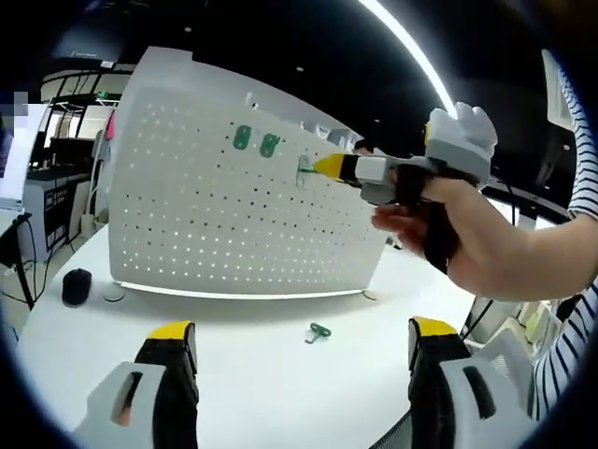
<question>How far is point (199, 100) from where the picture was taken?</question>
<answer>0.247 m</answer>
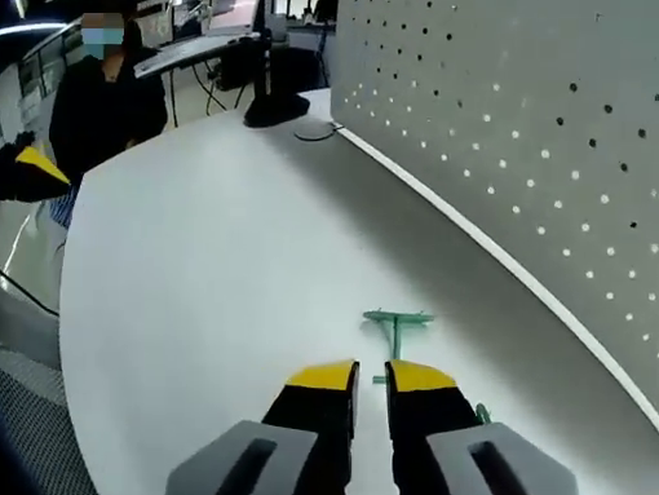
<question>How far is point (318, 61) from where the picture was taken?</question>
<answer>1.903 m</answer>
